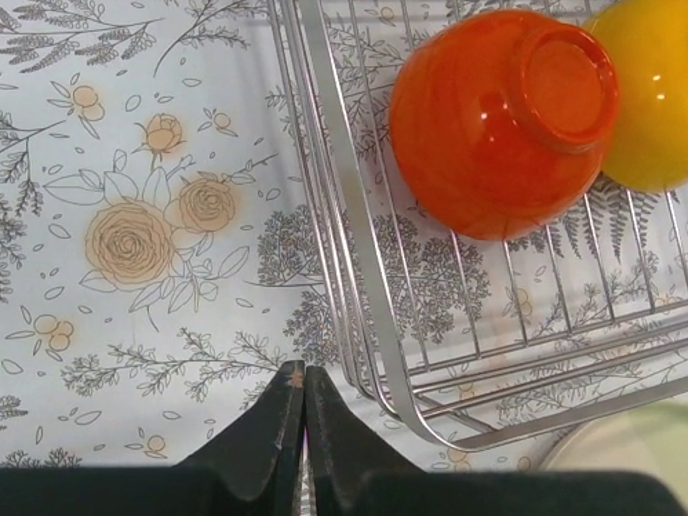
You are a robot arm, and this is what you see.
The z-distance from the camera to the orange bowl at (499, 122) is 22.2 centimetres.
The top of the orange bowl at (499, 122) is 8.7 centimetres above the work surface.
